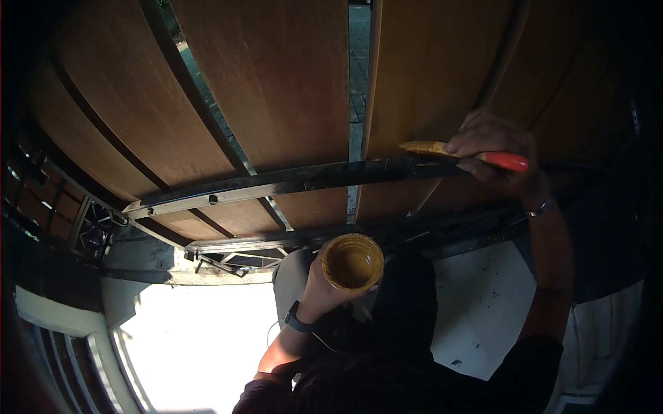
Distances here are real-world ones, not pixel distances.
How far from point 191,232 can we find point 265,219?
8.94 inches

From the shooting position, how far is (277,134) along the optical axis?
0.775ft

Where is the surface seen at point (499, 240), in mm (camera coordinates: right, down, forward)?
(931, 152, 873)

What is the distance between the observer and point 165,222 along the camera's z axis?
400mm

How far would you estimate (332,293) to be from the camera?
31.2 centimetres

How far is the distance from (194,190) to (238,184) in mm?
83

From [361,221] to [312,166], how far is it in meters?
0.264

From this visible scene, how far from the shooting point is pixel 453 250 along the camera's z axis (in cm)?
87.7

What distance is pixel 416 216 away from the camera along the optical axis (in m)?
0.536

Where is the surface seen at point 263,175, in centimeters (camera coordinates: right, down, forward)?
(-9.4, -5.4, 29.9)

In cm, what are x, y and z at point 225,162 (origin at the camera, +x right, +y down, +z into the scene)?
(-14.3, -6.9, 26.7)

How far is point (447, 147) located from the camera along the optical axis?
0.175 m

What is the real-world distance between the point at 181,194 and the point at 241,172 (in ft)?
0.386

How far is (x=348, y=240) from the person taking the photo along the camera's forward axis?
0.329m

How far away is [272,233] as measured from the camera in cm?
54.9

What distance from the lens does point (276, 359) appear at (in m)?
0.335

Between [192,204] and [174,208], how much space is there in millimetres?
44
